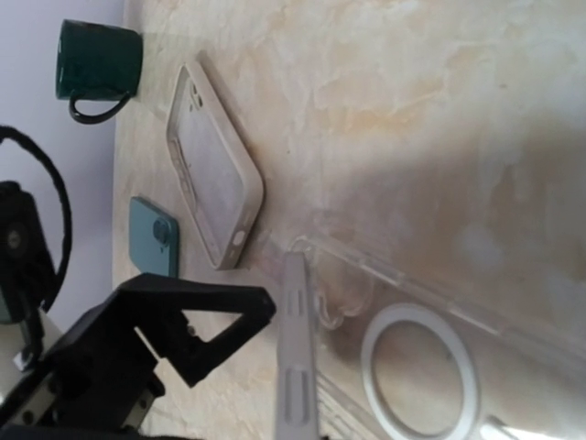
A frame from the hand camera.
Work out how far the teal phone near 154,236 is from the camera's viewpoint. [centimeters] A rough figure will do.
Approximately 40 cm
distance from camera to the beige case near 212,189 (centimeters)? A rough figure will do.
Approximately 31 cm
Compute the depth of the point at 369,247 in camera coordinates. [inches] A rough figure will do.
Approximately 7 in
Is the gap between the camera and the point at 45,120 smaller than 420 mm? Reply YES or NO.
NO
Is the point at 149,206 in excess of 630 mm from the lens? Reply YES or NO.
NO
